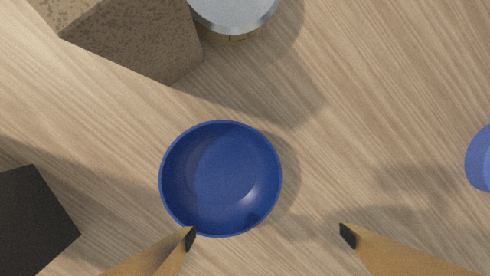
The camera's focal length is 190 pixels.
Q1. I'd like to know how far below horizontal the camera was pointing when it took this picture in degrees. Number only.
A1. 79

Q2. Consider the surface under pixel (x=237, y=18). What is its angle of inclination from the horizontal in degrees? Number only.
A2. 0

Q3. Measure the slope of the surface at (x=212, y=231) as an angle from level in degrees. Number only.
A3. 82

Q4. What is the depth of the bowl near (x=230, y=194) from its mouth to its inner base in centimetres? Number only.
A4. 2.6

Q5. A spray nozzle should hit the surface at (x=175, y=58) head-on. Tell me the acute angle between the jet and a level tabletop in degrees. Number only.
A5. 0

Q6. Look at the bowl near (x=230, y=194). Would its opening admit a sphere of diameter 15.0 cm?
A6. No

